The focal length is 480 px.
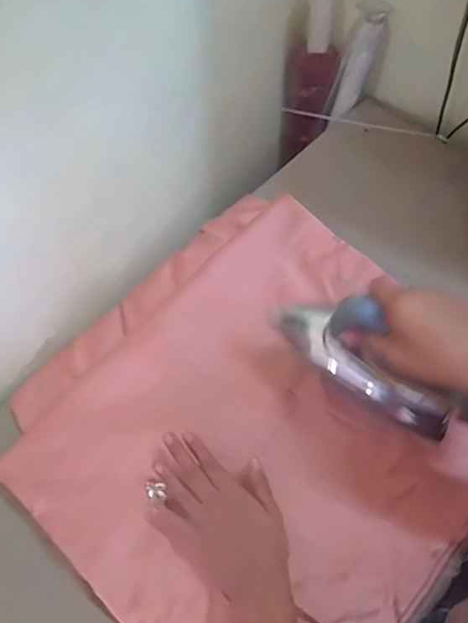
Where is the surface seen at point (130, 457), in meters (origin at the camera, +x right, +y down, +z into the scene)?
(-0.108, 0.156, 0.515)

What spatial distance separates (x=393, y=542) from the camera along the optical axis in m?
0.468

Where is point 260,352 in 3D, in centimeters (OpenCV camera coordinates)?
(3.2, 4.9, 56.0)

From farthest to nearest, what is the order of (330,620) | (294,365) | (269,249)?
(269,249) > (294,365) > (330,620)

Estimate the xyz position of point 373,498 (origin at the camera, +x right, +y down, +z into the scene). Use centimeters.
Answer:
(14.6, 19.5, 48.9)

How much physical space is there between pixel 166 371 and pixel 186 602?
231mm

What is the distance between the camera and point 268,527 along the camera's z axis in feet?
1.464

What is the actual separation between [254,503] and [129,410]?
17.2 cm

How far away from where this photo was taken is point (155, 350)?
565 mm

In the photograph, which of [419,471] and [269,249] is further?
[269,249]

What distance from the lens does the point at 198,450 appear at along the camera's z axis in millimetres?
489

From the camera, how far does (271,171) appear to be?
2.905ft

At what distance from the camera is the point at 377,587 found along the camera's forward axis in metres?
0.450

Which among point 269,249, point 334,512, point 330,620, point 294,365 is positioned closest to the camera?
point 330,620

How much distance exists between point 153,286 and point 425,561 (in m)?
0.428

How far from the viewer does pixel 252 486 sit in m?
0.476

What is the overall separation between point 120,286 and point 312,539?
1.196ft

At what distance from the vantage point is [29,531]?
52.1 centimetres

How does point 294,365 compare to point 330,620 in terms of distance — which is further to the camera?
point 294,365

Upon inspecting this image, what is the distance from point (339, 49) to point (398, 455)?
1.946 feet

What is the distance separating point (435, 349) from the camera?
36.3cm

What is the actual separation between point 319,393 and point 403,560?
0.185m

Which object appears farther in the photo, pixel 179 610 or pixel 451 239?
pixel 451 239
